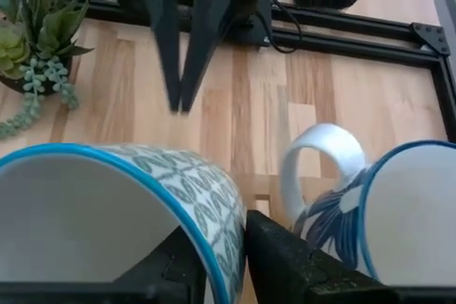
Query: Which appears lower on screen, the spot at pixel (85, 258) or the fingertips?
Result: the spot at pixel (85, 258)
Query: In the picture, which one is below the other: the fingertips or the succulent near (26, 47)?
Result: the fingertips
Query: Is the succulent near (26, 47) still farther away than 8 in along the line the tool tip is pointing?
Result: yep
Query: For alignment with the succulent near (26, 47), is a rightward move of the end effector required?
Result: nope
